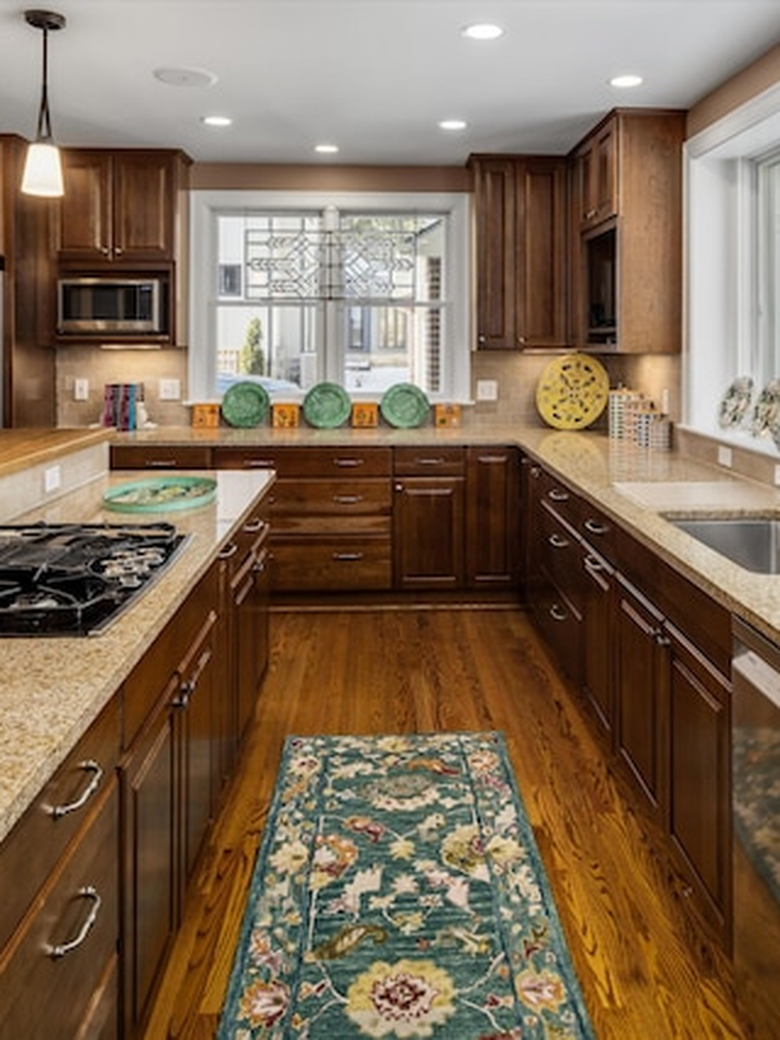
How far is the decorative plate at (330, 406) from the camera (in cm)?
584.0
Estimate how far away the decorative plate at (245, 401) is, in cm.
583.2
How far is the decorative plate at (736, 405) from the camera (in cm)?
323.8
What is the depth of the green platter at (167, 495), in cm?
314.7
